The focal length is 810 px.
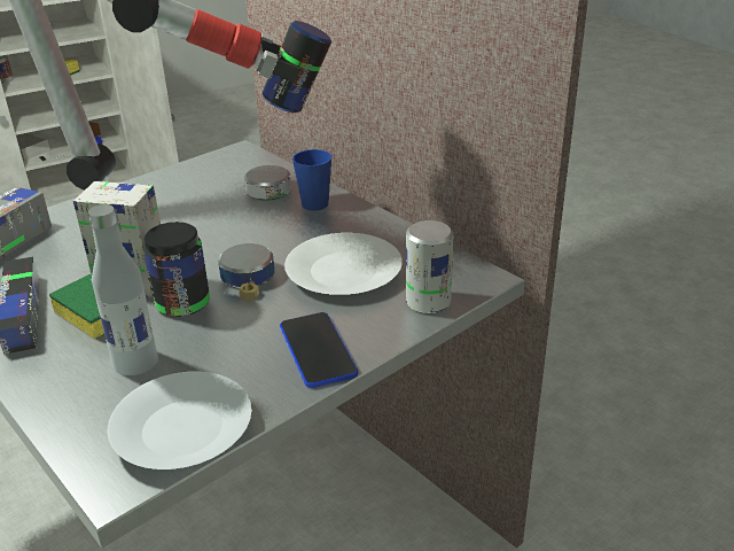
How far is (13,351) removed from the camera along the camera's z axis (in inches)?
43.90

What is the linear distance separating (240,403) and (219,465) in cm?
8.3

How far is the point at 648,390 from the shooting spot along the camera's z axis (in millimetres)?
1993

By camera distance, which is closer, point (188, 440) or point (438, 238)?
point (188, 440)

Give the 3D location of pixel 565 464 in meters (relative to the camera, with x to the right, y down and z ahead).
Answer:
(0.442, 0.419, 1.795)

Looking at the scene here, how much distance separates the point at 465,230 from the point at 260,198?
38.2 centimetres

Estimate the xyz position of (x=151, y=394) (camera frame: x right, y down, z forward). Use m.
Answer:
(-0.270, 0.149, 1.014)

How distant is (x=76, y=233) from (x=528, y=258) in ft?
2.519

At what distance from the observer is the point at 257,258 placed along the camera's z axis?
1.242m

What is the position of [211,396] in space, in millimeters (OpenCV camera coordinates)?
(-196, 152, 1016)

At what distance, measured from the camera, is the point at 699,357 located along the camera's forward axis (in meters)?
2.096

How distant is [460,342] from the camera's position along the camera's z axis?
4.903ft

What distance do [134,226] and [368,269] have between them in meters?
0.358

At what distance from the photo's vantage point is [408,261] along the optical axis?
3.734 feet

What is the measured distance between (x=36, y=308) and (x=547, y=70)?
2.653ft

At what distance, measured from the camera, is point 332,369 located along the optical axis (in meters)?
1.056

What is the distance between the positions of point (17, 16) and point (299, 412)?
2.491 feet

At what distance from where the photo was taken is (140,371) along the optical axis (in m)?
1.068

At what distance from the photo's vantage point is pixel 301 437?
1885mm
